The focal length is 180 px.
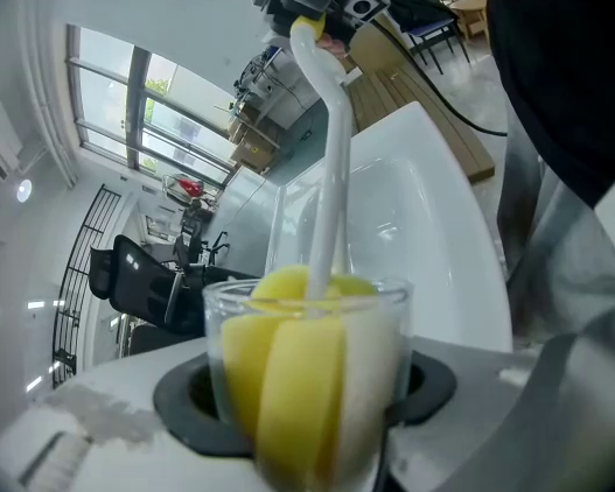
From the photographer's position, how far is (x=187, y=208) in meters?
4.001

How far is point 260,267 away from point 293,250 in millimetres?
1185

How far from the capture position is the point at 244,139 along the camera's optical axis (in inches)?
73.80

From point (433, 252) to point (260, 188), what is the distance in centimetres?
221.4

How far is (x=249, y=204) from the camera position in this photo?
7.395ft

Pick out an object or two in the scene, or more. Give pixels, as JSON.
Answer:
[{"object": "clear glass cup", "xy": [308, 403]}, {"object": "brush", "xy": [326, 182]}]

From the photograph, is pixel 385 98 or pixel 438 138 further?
pixel 385 98

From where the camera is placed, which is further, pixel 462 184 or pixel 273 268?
pixel 273 268

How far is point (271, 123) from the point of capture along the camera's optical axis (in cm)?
212.6

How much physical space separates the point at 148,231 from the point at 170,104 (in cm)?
475.9

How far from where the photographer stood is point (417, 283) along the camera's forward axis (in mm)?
209

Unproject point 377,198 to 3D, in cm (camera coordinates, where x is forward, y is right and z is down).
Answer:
(28.5, 12.0, -8.1)

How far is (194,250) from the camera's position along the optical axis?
2.047 metres

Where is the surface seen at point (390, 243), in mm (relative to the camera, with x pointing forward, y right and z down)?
(257, 127, -4)

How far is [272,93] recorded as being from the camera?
1.708m

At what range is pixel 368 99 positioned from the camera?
1201 millimetres

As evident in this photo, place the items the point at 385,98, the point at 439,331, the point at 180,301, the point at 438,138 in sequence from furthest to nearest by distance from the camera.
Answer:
the point at 385,98 > the point at 180,301 > the point at 438,138 > the point at 439,331

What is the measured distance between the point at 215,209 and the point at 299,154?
316.4 cm
